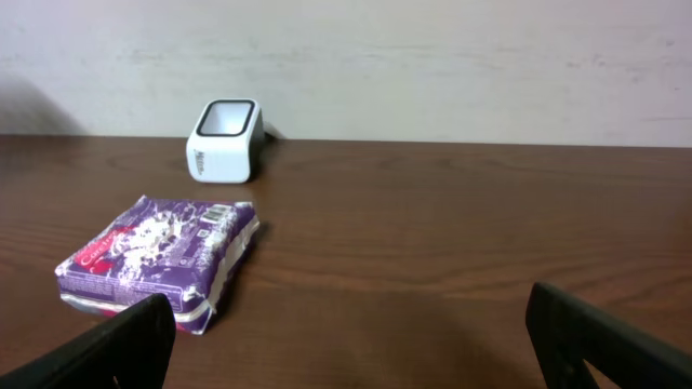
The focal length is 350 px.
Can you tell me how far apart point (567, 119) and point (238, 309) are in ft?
1.820

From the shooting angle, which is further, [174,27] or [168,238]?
[174,27]

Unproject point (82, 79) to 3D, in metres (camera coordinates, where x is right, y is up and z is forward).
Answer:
(-0.451, 0.197, 0.602)

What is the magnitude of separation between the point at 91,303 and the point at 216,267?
100 millimetres

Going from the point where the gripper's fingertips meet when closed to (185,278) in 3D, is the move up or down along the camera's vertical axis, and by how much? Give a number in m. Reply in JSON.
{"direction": "down", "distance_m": 0.029}

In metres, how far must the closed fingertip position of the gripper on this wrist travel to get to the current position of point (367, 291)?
0.229

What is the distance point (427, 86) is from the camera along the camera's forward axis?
548 mm

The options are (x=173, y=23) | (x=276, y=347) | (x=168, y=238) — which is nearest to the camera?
(x=276, y=347)

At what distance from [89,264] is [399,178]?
1.190 feet

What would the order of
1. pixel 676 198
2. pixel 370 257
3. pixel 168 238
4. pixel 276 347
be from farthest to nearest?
pixel 676 198, pixel 370 257, pixel 168 238, pixel 276 347

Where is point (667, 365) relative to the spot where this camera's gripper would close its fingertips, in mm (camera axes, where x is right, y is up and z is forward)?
(52, 7, -39)

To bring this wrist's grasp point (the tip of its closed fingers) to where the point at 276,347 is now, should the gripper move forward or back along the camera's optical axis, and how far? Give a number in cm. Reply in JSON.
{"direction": "forward", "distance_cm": 17.5}

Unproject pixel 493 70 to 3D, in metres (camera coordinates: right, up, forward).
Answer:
(0.227, 0.184, 0.525)

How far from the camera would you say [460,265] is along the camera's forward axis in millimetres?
342

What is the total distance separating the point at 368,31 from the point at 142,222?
39.8cm

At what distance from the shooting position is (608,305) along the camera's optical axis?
296 millimetres

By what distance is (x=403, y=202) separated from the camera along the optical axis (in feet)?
1.444

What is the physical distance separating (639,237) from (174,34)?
67.6 centimetres

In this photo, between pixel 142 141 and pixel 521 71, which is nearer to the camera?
pixel 521 71

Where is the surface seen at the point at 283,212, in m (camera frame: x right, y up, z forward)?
(-0.072, -0.023, 0.427)

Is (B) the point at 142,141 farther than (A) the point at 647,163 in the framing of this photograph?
Yes

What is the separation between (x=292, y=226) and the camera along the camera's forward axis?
1.322 ft

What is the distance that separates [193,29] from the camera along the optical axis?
0.540 meters

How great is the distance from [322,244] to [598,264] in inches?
10.74

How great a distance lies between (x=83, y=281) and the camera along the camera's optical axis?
0.266 meters

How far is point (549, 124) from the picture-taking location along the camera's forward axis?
559mm

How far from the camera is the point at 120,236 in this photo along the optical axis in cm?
29.9
